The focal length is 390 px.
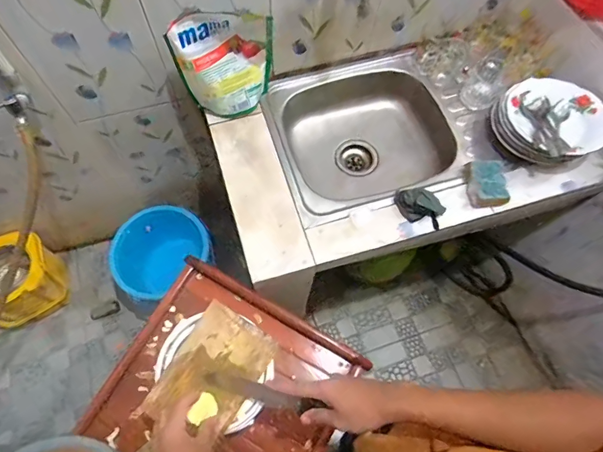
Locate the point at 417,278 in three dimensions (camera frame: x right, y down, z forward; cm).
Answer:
(44.8, 20.5, 153.5)

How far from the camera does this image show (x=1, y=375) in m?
1.309

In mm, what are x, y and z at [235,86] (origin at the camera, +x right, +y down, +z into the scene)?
(-148, -309, 847)

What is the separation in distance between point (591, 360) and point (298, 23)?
1.461m

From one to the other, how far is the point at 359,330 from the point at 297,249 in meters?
0.736

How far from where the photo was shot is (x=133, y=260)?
119.6cm

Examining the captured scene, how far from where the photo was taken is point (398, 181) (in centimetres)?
106.1

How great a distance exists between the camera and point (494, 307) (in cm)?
152.9

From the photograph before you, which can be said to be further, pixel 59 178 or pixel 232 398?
pixel 59 178

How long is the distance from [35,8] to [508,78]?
101.9cm

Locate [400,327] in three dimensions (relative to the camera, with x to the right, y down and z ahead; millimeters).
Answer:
(357, 370, 1436)

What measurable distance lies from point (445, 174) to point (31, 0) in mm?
871

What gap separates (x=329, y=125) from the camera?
102.9cm

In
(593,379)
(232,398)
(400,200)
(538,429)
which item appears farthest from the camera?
(593,379)

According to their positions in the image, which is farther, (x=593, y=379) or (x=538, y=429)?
(x=593, y=379)

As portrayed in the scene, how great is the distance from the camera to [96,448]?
0.590 meters

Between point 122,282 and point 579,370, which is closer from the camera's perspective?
point 122,282

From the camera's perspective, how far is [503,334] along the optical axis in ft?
5.025

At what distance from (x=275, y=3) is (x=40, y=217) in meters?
0.996

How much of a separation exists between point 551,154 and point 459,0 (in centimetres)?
40.8

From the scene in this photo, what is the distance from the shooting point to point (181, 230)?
124.9cm

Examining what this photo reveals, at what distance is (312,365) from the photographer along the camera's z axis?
78.5 centimetres

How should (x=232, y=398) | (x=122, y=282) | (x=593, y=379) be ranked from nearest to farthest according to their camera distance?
(x=232, y=398)
(x=122, y=282)
(x=593, y=379)
